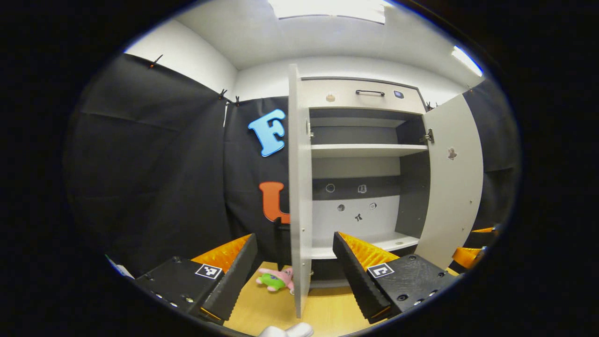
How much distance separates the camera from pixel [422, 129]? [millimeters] ~395 mm.
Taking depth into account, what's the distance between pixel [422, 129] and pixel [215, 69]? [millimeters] ~1742 mm.
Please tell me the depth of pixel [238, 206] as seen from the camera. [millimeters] ~867 mm.
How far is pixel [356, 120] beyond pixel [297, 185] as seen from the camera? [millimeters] ~345 mm.
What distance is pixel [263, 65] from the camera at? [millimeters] ~1301 mm.
